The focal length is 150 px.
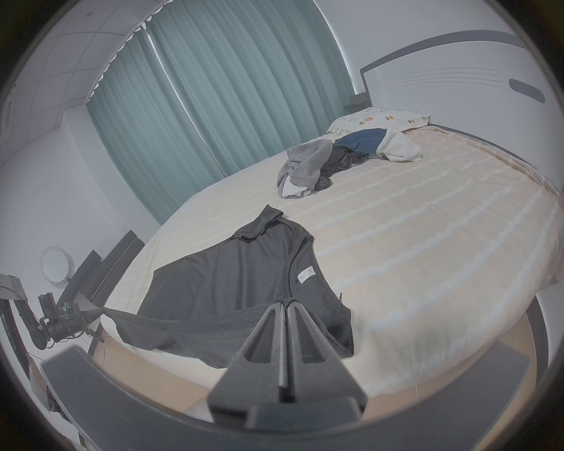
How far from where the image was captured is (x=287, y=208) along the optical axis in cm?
46.3

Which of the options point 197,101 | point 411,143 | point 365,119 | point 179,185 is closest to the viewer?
point 411,143

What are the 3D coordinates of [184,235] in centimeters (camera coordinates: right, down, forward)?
(-47.5, 4.9, 67.0)

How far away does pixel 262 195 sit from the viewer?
63.1cm

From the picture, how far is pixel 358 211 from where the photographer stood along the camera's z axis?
326mm

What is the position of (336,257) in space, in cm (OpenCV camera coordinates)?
(9.9, 5.6, 26.3)

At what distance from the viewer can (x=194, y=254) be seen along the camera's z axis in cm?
47.1

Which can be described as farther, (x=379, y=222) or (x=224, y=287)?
(x=224, y=287)

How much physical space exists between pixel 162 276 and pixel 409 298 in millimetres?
678

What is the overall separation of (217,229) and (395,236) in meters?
0.547

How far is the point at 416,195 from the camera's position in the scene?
27.7cm

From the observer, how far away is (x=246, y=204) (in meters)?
0.622

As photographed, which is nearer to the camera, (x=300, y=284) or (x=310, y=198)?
(x=300, y=284)

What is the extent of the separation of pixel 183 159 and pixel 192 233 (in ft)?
4.983

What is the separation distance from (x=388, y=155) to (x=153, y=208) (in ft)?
9.755

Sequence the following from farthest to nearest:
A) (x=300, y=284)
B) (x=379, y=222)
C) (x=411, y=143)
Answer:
(x=411, y=143) > (x=379, y=222) > (x=300, y=284)

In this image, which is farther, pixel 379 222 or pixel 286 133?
pixel 286 133

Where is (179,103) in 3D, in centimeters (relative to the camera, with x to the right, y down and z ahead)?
(-112.4, -134.4, 118.9)

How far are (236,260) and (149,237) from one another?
107.88 inches

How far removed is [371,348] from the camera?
136mm

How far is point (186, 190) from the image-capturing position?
1863 mm

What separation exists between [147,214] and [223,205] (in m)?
2.456

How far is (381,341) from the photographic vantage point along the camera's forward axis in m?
0.137
